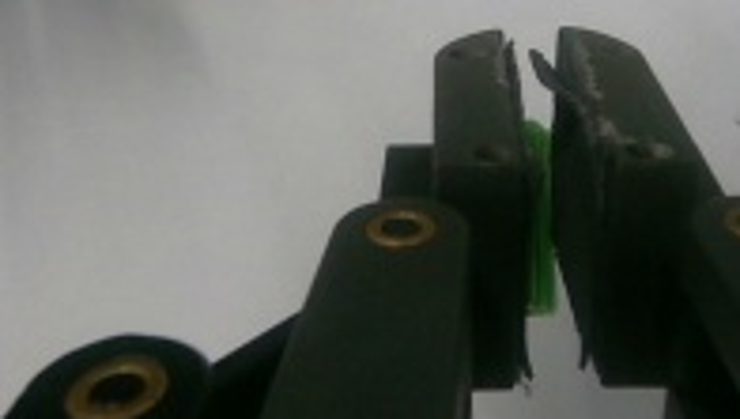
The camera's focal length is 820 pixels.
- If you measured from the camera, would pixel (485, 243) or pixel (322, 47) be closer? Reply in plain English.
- From the camera's viewpoint, the closer of pixel (485, 243) and pixel (322, 47) is pixel (485, 243).
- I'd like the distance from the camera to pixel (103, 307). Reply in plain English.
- In camera coordinates, pixel (103, 307) has a depth of 0.186 meters.
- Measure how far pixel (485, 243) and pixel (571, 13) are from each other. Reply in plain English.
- In the real scene, pixel (485, 243) and pixel (571, 13) are separated by 0.082 meters, point to point.
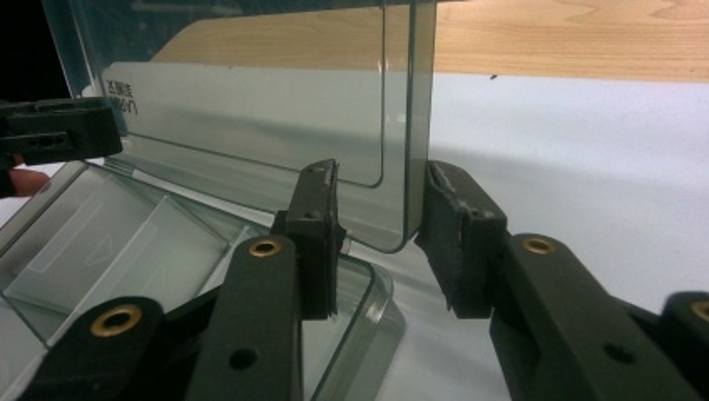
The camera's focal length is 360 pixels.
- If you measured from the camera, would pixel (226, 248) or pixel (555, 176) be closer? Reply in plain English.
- From the camera's viewpoint, the closer of pixel (226, 248) and pixel (555, 176) is pixel (555, 176).
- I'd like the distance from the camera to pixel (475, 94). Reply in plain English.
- In camera coordinates, pixel (475, 94) has a depth of 0.174 meters.
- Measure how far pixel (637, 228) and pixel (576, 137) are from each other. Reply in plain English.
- In the real scene, pixel (637, 228) and pixel (576, 137) are separated by 0.043 meters, point to point.
